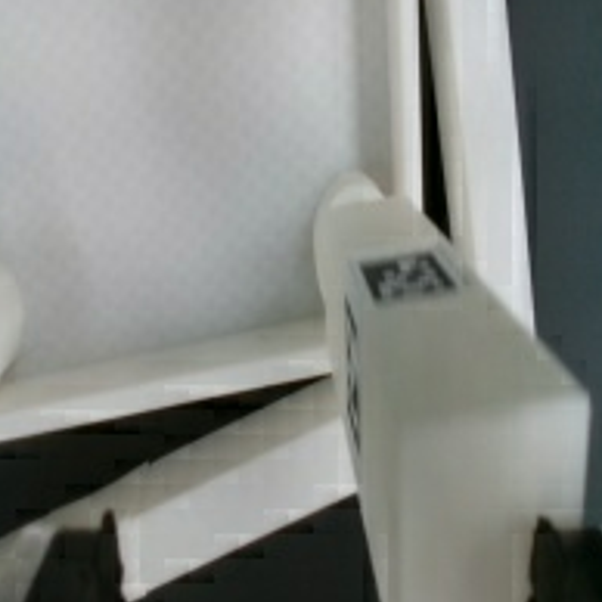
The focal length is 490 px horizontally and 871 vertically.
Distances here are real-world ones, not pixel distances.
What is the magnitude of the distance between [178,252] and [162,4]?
58mm

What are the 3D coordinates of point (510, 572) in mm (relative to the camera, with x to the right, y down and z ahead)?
(42, 30, 98)

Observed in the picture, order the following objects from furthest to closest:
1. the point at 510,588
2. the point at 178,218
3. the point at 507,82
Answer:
the point at 178,218
the point at 507,82
the point at 510,588

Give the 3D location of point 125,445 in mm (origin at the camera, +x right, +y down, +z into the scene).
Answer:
(-83, 38, 230)

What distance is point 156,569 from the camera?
0.682ft

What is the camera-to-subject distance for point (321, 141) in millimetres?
211

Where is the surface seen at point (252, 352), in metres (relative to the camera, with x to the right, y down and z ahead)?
(-0.020, 0.012, 0.204)

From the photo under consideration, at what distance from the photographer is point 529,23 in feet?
0.695

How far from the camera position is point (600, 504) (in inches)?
9.78

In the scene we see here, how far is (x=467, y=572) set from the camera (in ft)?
0.321

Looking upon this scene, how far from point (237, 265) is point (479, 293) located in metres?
0.122

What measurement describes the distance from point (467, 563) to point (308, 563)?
157 millimetres

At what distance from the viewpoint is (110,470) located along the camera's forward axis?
0.762 ft

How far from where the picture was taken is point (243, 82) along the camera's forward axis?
0.677ft

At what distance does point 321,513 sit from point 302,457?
45 mm

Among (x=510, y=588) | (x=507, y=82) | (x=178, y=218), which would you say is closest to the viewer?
(x=510, y=588)

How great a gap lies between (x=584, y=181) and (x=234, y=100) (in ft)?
0.518

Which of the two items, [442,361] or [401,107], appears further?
[401,107]

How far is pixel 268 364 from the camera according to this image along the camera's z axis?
0.197 meters

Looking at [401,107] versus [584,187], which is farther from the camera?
[584,187]

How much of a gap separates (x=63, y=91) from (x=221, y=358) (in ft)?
0.298

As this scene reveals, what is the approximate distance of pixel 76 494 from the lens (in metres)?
0.233

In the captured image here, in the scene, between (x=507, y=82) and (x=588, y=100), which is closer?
(x=507, y=82)
